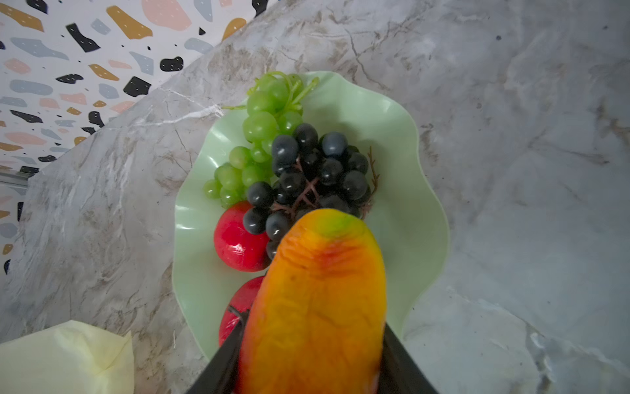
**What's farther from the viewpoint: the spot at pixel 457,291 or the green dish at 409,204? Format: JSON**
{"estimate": "spot at pixel 457,291"}

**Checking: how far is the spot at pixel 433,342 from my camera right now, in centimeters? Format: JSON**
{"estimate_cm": 16.1}

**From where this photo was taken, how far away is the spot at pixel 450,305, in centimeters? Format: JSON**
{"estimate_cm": 16.1}

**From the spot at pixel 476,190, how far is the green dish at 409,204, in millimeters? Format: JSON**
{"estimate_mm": 72}

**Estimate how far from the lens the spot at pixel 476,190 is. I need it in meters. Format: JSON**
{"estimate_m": 0.169}

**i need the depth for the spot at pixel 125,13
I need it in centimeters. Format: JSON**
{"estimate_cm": 32.9}

